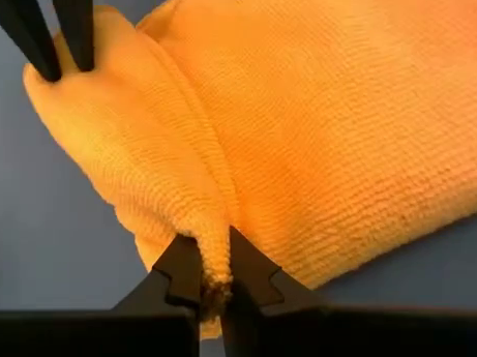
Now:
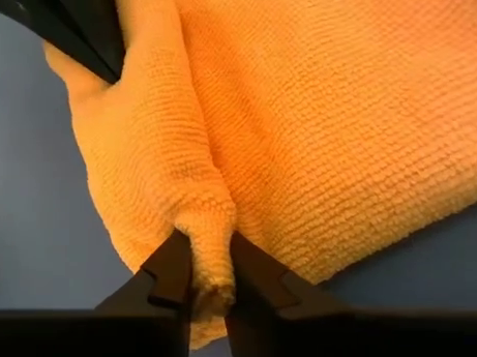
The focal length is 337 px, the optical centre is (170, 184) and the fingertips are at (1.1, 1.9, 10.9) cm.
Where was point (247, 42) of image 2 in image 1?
[285, 46]
